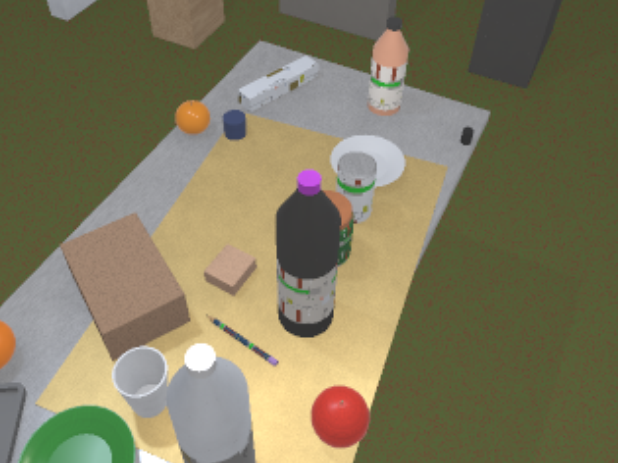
Check whether the distance from the camera to the cup at (140, 379) exceeds 22 inches. Yes or no? Yes.
Which has more distance from the camera: pixel (157, 332) or the bottle at (307, 257)? Use a full sentence. Between the bottle at (307, 257) and pixel (157, 332), the more distant from the lens is pixel (157, 332).
camera to pixel (187, 108) distance pls
Report lengths in inches. A rough figure will do. Use a full sentence. The distance between the lens and pixel (187, 108) is 50 inches.
Tell me how far into the scene pixel (201, 271) sits, measured from the camera. Report lengths in inches. A rough figure will do. Use a full sentence. In camera coordinates, pixel (201, 271) has a depth of 44 inches.
Tell me the distance from the viewpoint to pixel (352, 195). Report lengths in inches. A rough figure will do. Use a full sentence. From where the picture was taken, pixel (352, 195) is about 44 inches away.
Can you tell how far pixel (263, 93) is from the camera (inches)? A rough figure will do. Use a full sentence. From where the picture was taken, pixel (263, 93) is about 53 inches away.
